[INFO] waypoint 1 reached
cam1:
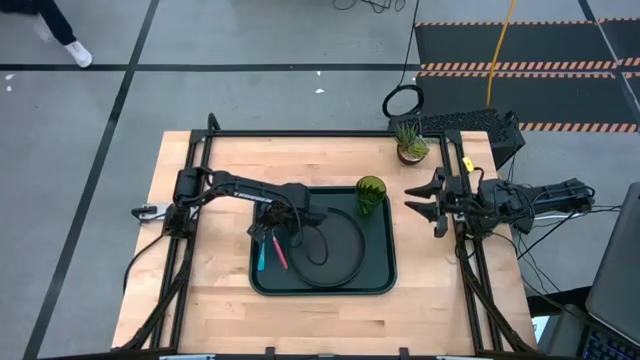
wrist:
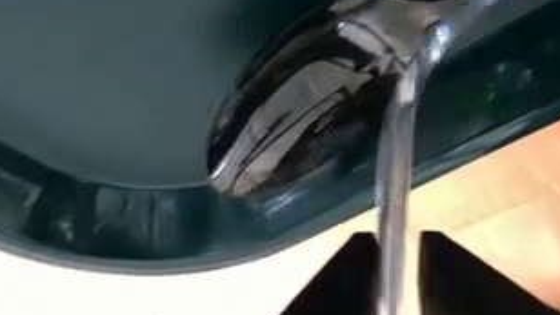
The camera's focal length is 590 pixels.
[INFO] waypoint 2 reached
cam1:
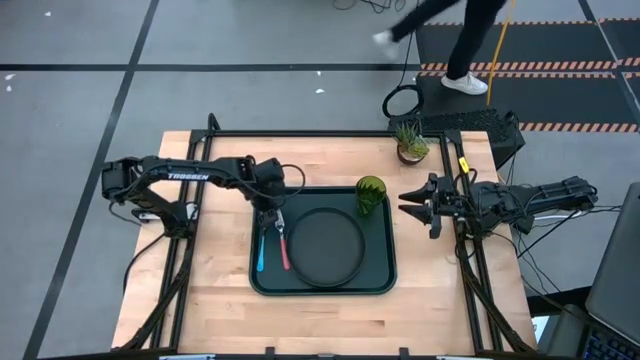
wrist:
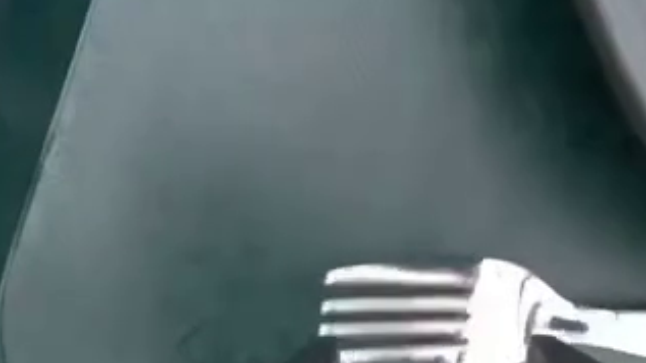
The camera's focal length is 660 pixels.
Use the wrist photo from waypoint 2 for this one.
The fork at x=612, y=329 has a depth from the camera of 15.8 cm.
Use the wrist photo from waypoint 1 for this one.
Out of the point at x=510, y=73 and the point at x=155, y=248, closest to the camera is the point at x=510, y=73.
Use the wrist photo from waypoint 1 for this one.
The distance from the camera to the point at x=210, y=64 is 16.0 cm.
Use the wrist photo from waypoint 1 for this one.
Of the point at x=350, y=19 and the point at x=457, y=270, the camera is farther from the point at x=350, y=19.
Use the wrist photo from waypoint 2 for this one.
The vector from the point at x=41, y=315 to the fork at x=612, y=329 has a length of 13.4 cm.
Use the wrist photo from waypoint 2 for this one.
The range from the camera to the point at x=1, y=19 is 13.6 cm.
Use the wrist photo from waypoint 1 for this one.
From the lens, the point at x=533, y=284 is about 26.5 cm away.
